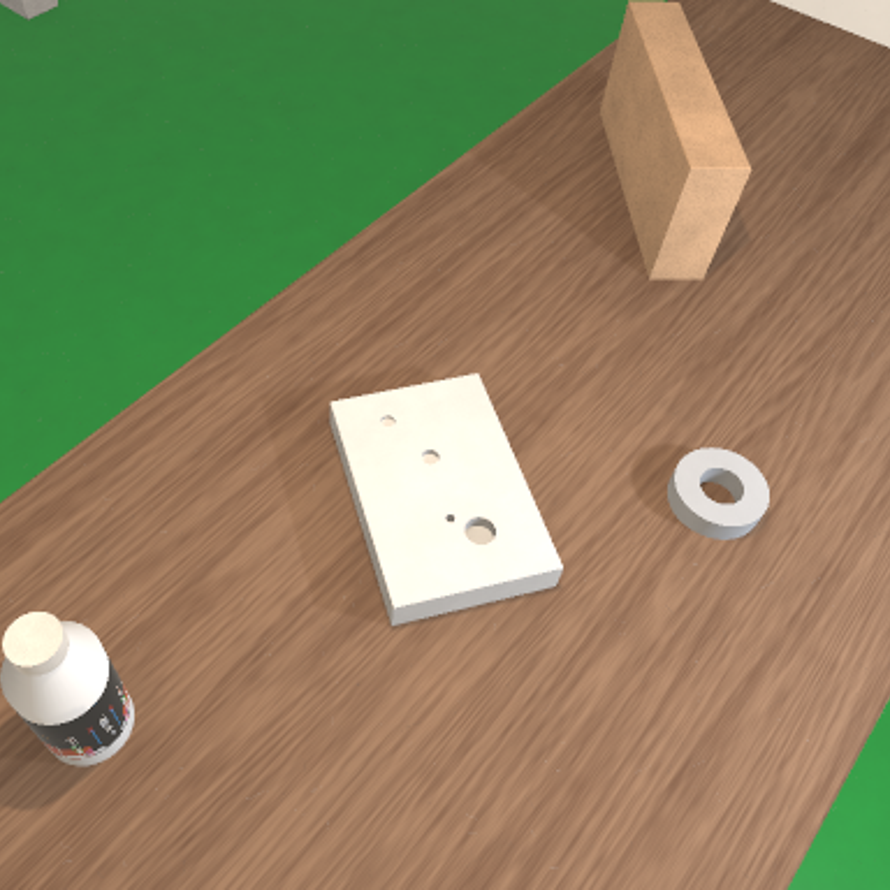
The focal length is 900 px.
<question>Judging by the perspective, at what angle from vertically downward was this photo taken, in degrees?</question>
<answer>36</answer>
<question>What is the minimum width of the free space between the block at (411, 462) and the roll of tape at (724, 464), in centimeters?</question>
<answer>10.8</answer>
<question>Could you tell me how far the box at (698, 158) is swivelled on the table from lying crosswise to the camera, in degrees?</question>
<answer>86</answer>
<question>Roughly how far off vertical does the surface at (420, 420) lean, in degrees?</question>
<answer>90</answer>
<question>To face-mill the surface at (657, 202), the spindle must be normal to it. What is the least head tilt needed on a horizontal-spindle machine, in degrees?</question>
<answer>0</answer>
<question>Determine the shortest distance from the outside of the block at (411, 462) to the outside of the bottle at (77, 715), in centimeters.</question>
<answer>17.4</answer>
